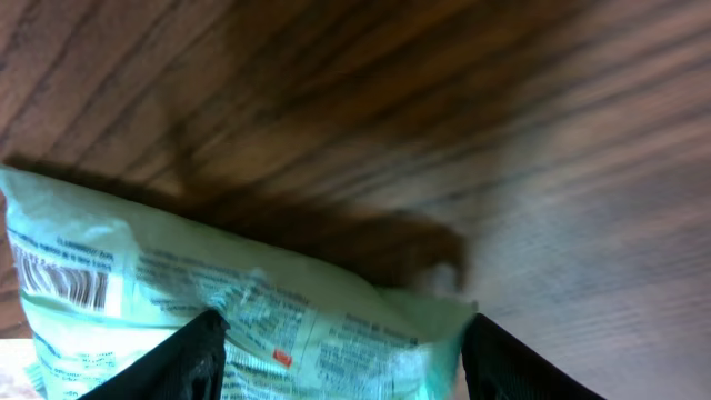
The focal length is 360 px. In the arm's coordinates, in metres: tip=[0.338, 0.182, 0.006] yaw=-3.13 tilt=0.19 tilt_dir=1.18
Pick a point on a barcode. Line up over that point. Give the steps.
Barcode: at (74, 285)
Going straight down, the gripper lands at: (351, 330)
Offset right in the image: about -0.071 m
Offset up in the image: about 0.012 m
Image right, in the arm's axes = (cos(yaw), sin(yaw)) = (cos(-3.13), sin(-3.13)) = (-1.000, -0.012)
Image up, in the arm's axes = (-sin(yaw), cos(yaw)) = (0.012, -1.000)
Move = offset right * image right + offset up * image up = -0.071 * (-1.000, -0.012) + 0.012 * (0.012, -1.000) = (0.071, -0.011) m
Goal = tip + move = (0.338, 0.182) + (0.071, -0.011) = (0.409, 0.171) m
Length of the move = sqrt(0.071^2 + (-0.011)^2) = 0.072 m
Lined up to begin with (within 0.02 m)? 0.072 >= 0.02, so no
